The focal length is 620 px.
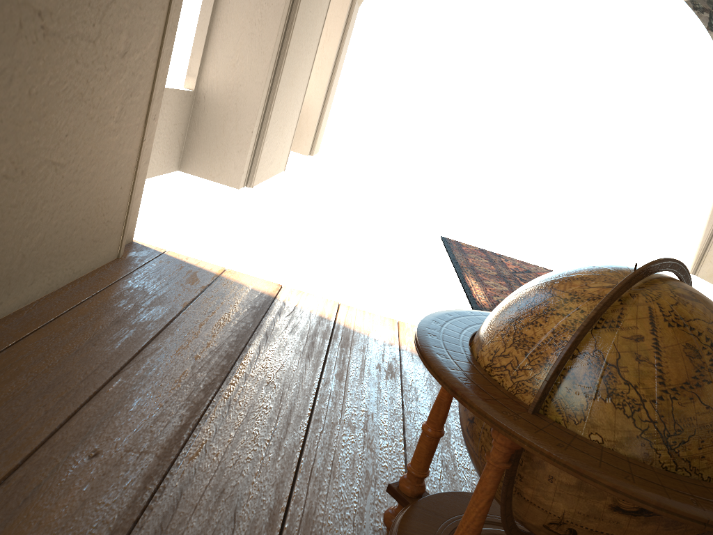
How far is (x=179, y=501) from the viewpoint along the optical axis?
2.35 meters

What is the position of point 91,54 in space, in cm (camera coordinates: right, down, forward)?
(-145, -123, 339)

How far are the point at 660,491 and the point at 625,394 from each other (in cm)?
24

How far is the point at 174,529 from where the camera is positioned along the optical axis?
221cm

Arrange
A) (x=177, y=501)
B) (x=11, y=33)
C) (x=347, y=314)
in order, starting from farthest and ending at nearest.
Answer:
(x=347, y=314)
(x=11, y=33)
(x=177, y=501)

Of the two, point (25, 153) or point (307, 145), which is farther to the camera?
point (307, 145)

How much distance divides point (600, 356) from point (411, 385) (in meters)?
2.53

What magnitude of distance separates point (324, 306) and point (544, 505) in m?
3.51

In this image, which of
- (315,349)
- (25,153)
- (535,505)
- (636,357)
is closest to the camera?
(636,357)

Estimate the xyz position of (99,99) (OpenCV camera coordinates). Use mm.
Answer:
(-1514, -1061, 3644)

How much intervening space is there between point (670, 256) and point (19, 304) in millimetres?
18996

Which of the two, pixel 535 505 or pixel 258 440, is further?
pixel 258 440

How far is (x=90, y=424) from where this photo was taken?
2.65 metres

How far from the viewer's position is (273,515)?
244cm

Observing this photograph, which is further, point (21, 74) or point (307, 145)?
point (307, 145)

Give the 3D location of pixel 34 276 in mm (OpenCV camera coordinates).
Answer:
(-1829, -17, 3507)

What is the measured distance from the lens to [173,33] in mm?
4687

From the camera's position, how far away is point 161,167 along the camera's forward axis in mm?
8117

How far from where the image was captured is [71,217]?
374 centimetres

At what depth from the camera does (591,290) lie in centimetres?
174

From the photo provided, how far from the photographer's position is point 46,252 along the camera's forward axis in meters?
3.56

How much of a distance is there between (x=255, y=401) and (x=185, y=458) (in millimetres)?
668

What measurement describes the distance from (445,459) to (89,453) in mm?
1759
